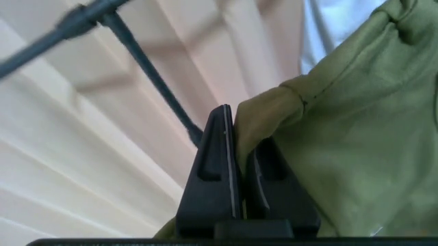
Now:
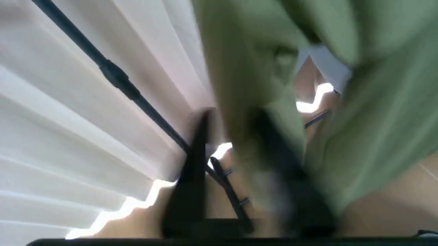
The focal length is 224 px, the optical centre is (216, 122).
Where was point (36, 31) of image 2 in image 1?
[138, 94]
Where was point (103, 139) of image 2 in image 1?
[167, 183]
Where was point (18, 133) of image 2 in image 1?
[103, 171]
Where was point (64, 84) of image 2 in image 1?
[147, 134]
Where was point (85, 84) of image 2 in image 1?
[164, 135]
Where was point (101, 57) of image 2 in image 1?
[189, 122]
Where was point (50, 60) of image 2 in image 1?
[142, 115]
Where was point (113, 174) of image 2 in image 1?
[168, 215]
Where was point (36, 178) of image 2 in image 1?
[106, 210]
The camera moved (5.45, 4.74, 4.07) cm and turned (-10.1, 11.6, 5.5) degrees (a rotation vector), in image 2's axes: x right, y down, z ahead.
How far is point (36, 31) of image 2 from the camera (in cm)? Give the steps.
In image 1: (138, 94)
Lens distortion: small
With the camera's turn undone = (138, 94) rotated by (10.1, -11.6, -5.5) degrees = (73, 59)
Shift in x = 73 - 36 = 37 px
Pixels from centre = 73 - 216 = -143 px
Depth = (focal length * move right - pixels from centre * move ahead) / shift = (224 * 5.45 - (-143) * 4.07) / 37 = (1220.8 - (-582.01)) / 37 = 1802.81 / 37 = 48.7 cm
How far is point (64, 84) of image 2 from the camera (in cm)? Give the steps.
In image 1: (147, 134)
Lens distortion: small
With the camera's turn undone = (147, 134) rotated by (10.1, -11.6, -5.5) degrees = (93, 103)
Shift in x = 93 - 64 = 29 px
Pixels from centre = 93 - 216 = -123 px
Depth = (focal length * move right - pixels from centre * move ahead) / shift = (224 * 5.45 - (-123) * 4.07) / 29 = (1220.8 - (-500.61)) / 29 = 1721.41 / 29 = 59.4 cm
